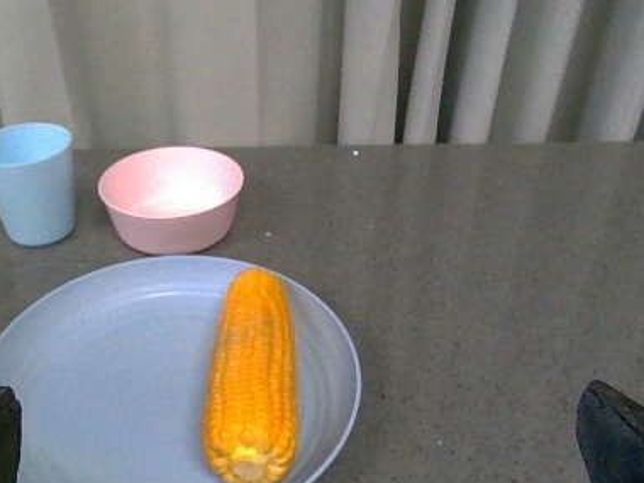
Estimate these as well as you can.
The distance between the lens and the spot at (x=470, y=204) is sixty-three centimetres.
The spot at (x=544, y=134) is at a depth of seventy-five centimetres.
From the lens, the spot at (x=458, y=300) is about fifty-one centimetres away.
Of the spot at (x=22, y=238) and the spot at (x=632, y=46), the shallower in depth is the spot at (x=22, y=238).
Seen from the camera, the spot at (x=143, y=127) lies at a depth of seventy-one centimetres.
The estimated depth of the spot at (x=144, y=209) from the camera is fifty-eight centimetres.
